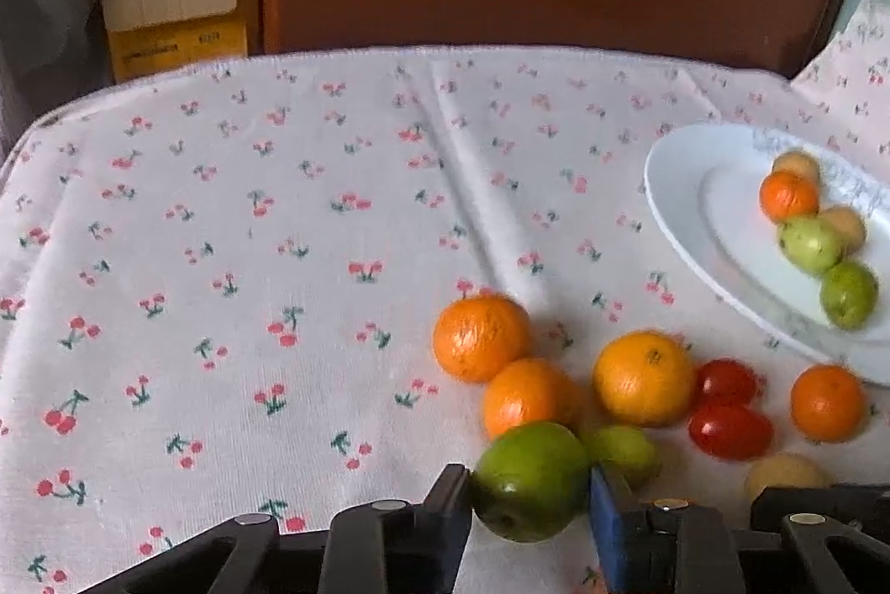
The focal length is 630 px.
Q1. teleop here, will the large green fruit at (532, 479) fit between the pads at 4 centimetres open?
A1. yes

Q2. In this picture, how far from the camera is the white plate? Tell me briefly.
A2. 32.0 centimetres or so.

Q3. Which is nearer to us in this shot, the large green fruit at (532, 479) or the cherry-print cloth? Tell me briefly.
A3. The closer one is the large green fruit.

